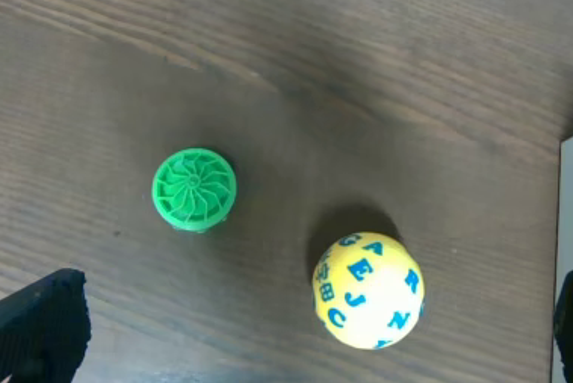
> Edge to edge, how wide is the yellow toy at x=369, y=288?
[a] 15 mm
[b] 30 mm
[c] 7 mm
[d] 61 mm
d
> Edge to edge, how wide is the green round toy at x=195, y=182?
[a] 13 mm
[b] 103 mm
[c] 52 mm
[d] 26 mm
c
> what depth is the yellow toy at x=369, y=288 at
[a] 265 mm
[b] 126 mm
a
> Give me the depth of the green round toy at x=195, y=182.
[a] 308 mm
[b] 537 mm
a
